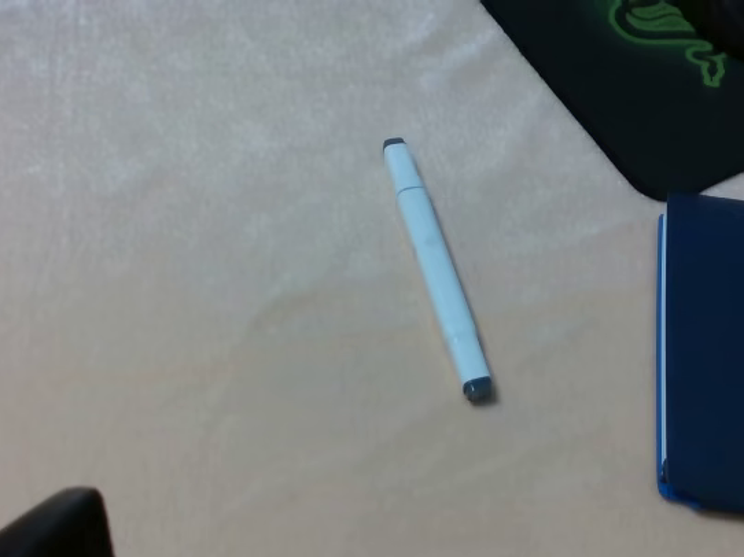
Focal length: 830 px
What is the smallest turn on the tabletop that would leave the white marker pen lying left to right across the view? Approx. 76 deg.
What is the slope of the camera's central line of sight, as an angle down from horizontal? Approx. 56 deg.
